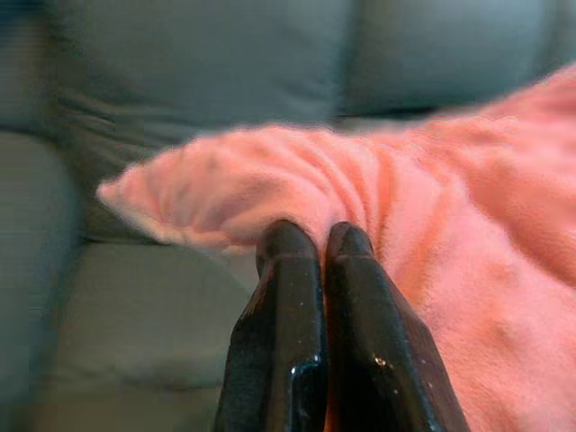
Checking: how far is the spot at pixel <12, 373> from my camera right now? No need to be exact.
0.39 m
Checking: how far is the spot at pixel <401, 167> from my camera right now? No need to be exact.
0.13 m
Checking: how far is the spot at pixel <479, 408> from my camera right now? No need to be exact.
0.07 m
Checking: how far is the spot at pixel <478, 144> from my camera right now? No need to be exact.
0.15 m
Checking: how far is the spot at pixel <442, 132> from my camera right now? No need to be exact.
0.16 m
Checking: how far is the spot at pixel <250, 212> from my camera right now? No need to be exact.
0.11 m
